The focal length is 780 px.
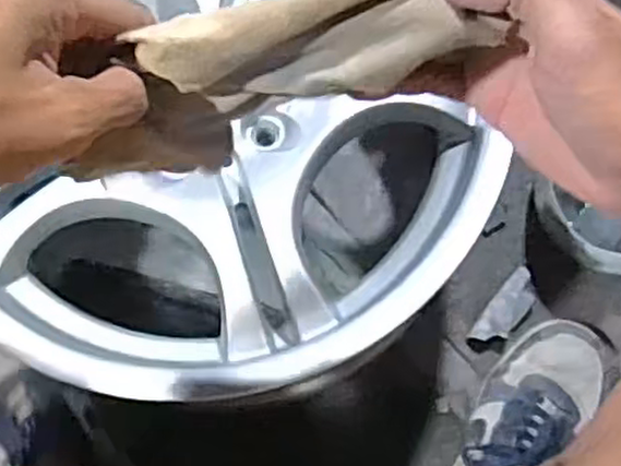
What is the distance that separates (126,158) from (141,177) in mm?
229

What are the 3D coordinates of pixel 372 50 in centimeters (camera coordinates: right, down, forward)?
(2.3, -7.0, 29.2)

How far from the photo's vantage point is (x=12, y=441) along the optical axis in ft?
2.149

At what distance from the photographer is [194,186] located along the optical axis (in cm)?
56.2

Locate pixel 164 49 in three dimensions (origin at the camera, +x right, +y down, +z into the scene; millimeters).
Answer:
(-53, -67, 275)

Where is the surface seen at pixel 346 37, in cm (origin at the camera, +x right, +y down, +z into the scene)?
(1.4, -7.6, 29.2)

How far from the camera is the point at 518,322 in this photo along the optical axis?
75.1 cm

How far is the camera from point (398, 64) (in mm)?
294

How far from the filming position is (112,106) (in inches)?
10.50

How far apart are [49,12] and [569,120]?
0.612 feet

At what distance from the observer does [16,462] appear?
2.135 feet

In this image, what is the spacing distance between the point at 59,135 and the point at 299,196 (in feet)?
1.020

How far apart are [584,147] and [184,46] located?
15.2 centimetres

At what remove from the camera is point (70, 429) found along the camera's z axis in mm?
632

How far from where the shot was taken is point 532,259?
779 mm

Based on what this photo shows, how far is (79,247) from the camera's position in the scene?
2.490 ft
